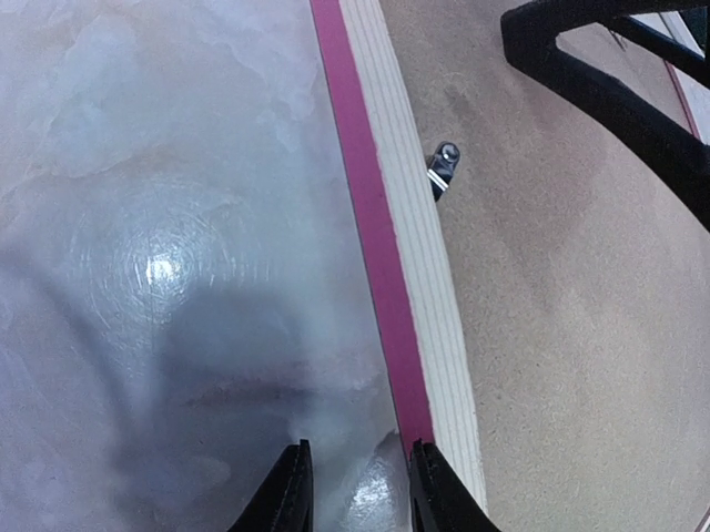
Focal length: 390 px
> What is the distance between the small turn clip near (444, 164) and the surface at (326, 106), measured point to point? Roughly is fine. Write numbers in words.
Four centimetres.
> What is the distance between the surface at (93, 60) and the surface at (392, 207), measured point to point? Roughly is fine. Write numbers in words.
Ten centimetres.
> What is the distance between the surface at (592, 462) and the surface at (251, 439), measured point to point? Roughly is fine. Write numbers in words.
Sixteen centimetres.
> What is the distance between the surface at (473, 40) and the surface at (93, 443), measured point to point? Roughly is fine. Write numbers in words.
Twenty centimetres.
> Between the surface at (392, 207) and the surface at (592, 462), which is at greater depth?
The surface at (592, 462).
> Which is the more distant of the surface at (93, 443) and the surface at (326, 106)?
The surface at (326, 106).
